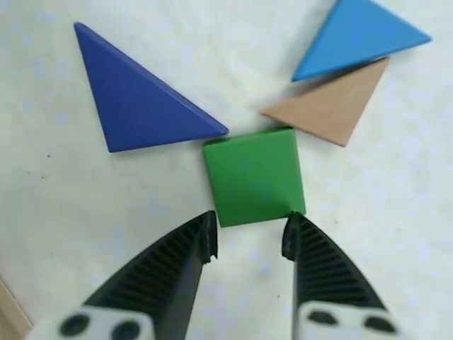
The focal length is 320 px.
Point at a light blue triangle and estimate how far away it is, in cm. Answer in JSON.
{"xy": [354, 35], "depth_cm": 10.4}
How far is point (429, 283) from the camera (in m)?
0.140
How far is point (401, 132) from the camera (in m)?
0.122
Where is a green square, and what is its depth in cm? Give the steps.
Pixel: (255, 173)
Opposite edges: (210, 185), (300, 170)
Size in pixels = sqrt((300 - 210)**2 + (185 - 170)**2) = 91 px
Actual size ~ 3.5 cm
Distance from the camera = focal length * actual size / size in pixels = 320 * 3.5 / 91 = 12.3 cm
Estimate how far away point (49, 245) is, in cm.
14.9
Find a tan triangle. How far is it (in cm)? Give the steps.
Pixel: (330, 106)
Opposite edges: (324, 83), (348, 141)
Size in pixels = sqrt((348 - 324)**2 + (141 - 83)**2) = 63 px
Actual size ~ 2.3 cm
Distance from the camera = focal length * actual size / size in pixels = 320 * 2.3 / 63 = 11.7 cm
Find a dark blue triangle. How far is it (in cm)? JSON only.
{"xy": [135, 100], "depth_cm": 11.7}
